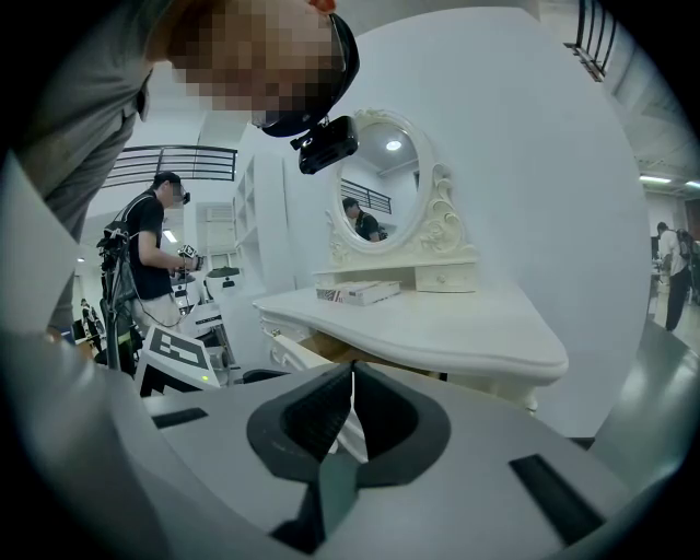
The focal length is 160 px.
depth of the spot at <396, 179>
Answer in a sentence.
The distance between the camera and the spot at <396, 179> comes out to 24.2 inches.

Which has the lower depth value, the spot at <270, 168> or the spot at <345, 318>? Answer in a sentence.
Looking at the spot at <270, 168> and the spot at <345, 318>, the camera sits closer to the spot at <345, 318>.

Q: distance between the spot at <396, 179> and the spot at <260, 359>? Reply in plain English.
Straight-line distance, the spot at <396, 179> to the spot at <260, 359>: 54.7 inches.

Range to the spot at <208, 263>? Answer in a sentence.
The spot at <208, 263> appears at a camera distance of 120.7 inches.

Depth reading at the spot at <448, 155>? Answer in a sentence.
The distance between the lens and the spot at <448, 155> is 17.8 inches.

